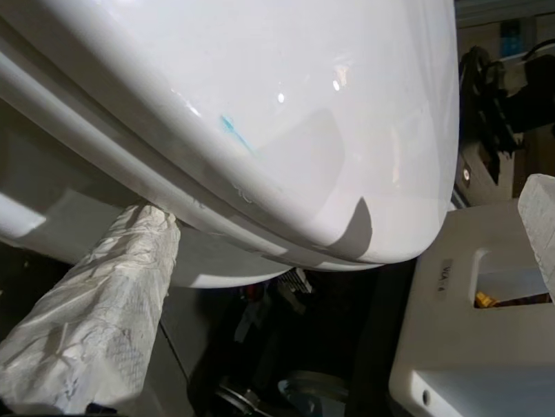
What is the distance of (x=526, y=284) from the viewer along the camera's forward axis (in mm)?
362

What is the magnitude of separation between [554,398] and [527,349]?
5.3 centimetres

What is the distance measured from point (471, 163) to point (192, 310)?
0.352m

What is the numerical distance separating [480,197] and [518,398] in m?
0.243

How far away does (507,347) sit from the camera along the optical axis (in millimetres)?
299

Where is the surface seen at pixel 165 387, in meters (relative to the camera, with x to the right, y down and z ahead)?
(-0.102, 0.164, 0.413)

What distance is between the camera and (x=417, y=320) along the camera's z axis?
359 mm

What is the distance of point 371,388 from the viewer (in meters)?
0.354

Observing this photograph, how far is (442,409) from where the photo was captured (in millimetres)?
339

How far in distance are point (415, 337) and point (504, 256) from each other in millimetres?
103

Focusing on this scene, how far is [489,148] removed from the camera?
547mm

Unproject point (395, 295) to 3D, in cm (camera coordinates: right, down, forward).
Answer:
(10.7, 8.0, 40.3)

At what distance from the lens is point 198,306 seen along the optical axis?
17.42 inches

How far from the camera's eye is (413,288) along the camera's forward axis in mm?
387

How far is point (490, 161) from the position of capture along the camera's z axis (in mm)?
539

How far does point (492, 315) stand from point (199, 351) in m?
0.275

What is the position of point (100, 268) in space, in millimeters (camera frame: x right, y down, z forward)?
(-37, 13, 97)
